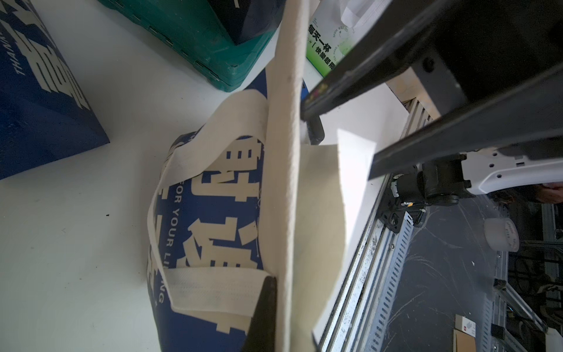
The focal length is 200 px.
Along the gripper's pointing direction, the green case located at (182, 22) lies ahead of the fingertips by 28 cm.
For the fingers to line up with the green case, the hand should shift 14 cm left.
To be aimed dead at the green case, I should move in my camera view up.
